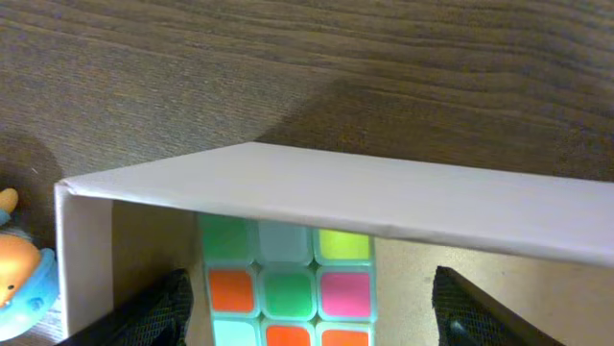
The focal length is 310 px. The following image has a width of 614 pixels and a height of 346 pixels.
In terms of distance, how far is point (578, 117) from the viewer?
5.06 inches

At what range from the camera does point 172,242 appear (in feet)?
0.311

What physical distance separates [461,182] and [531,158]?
53 millimetres

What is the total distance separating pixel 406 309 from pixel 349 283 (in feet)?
0.242

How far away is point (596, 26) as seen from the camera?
12.2cm

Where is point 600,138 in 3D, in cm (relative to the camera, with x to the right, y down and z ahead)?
(12.3, -1.4, 12.8)

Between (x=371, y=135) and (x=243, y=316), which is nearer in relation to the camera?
(x=243, y=316)

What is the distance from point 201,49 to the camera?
0.152 m

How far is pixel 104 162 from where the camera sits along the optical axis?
0.172 meters

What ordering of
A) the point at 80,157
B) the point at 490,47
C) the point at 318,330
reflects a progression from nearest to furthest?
the point at 318,330, the point at 490,47, the point at 80,157

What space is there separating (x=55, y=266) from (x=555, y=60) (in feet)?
0.886

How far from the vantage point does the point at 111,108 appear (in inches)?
6.53

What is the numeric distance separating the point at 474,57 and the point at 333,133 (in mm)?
68

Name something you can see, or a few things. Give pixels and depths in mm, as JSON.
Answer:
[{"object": "colourful puzzle cube", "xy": [286, 284], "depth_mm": 103}]

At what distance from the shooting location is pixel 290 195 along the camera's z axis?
0.232 ft

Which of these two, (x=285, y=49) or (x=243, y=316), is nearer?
(x=243, y=316)

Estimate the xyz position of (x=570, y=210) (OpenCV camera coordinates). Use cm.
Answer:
(6.8, 1.0, 7.9)

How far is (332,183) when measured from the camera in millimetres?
88
